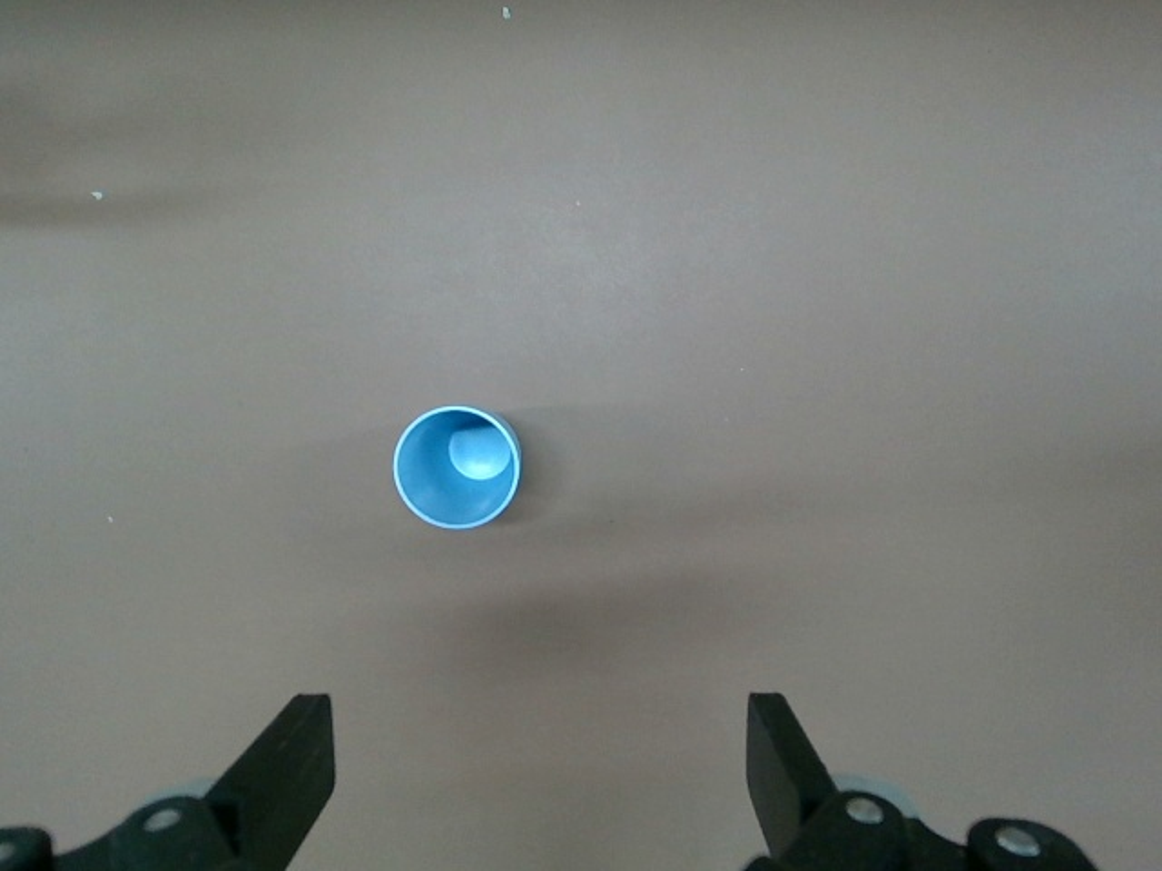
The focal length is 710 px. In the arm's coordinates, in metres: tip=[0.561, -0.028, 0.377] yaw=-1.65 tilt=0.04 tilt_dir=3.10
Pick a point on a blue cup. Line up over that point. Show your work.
Blue cup: pixel (458, 454)
Spot straight below the gripper: (573, 457)
Error right in the picture ≈ -0.090 m
Error up in the picture ≈ 0.005 m
Picture right, in the arm's axes = (cos(yaw), sin(yaw)) = (cos(-1.65), sin(-1.65)) = (-0.079, -0.997)
Picture up, in the arm's axes = (-sin(yaw), cos(yaw)) = (0.997, -0.079)
Move = error right × picture right + error up × picture up = -0.090 × (-0.079, -0.997) + 0.005 × (0.997, -0.079) = (0.012, 0.089) m
Goal = tip + move = (0.561, -0.028) + (0.012, 0.089) = (0.573, 0.061) m
Length of the move = √(0.012² + 0.089²) = 0.090 m
Lined up before the move (within 0.02 m)? 0.090 ≥ 0.02, so no
